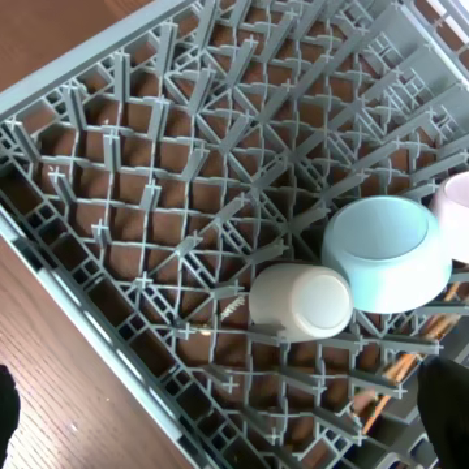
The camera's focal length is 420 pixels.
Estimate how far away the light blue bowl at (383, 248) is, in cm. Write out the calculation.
Physical size ~ 10.9 cm
Opposite edges: (363, 200), (406, 310)
Apparent size = sqrt((406 - 363)**2 + (310 - 200)**2) = 118 px
Distance = focal length * physical size / apparent size = 420 * 10.9 / 118 = 38.8 cm
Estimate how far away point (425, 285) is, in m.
0.360
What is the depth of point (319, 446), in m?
0.424
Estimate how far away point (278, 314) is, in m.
0.361
